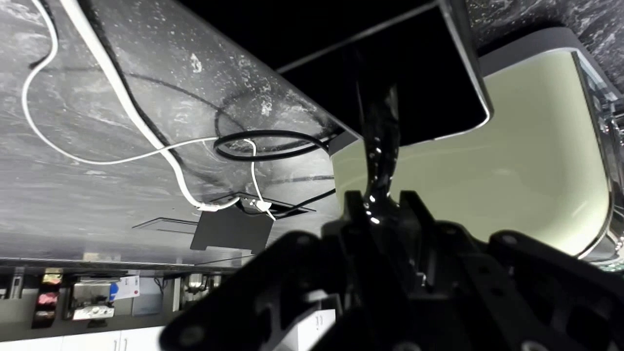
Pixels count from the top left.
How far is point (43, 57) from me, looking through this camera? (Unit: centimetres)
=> around 27.4 cm
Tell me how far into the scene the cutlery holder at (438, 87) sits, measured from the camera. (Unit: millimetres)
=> around 157 mm
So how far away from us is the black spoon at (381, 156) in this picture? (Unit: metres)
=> around 0.150 m
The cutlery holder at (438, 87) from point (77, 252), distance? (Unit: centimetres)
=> around 137.1 cm
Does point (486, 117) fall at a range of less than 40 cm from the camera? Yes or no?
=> yes
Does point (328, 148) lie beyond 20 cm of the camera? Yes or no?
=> yes
